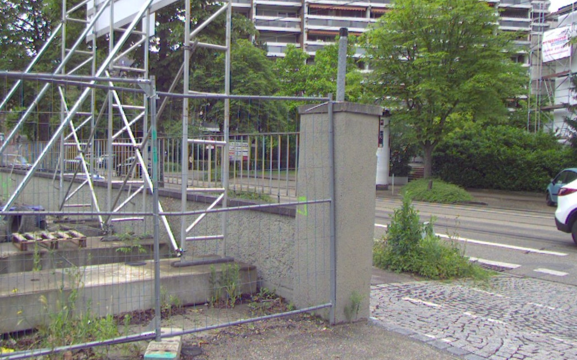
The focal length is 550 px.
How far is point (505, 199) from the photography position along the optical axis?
24.6 meters

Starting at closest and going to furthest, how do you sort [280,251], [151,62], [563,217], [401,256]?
[280,251] → [401,256] → [563,217] → [151,62]

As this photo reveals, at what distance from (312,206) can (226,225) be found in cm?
160

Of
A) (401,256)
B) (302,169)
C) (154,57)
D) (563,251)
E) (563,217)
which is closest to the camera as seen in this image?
(302,169)

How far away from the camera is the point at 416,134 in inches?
1155

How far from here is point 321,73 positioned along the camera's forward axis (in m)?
50.3

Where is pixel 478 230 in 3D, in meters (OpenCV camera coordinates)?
(4.29, 1.11, 13.45)

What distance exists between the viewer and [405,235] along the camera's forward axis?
28.7 feet

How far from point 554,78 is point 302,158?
39589 mm

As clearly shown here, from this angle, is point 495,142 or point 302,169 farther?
point 495,142

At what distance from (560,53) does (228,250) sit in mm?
39189

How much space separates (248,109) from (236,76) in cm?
265

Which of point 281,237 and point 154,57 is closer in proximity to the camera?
point 281,237

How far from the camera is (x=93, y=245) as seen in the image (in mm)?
6608

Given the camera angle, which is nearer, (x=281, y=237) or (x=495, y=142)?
(x=281, y=237)

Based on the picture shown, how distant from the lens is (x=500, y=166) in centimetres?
3085

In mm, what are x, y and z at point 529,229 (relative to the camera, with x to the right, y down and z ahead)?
(5540, 1098, 13856)

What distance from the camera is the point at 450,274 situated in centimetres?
840

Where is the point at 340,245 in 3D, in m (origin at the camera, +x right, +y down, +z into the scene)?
(0.44, 0.56, 5.02)

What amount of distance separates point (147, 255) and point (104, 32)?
9.57 ft

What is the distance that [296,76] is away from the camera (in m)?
53.9

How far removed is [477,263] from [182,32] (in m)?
5.79

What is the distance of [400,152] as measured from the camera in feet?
119
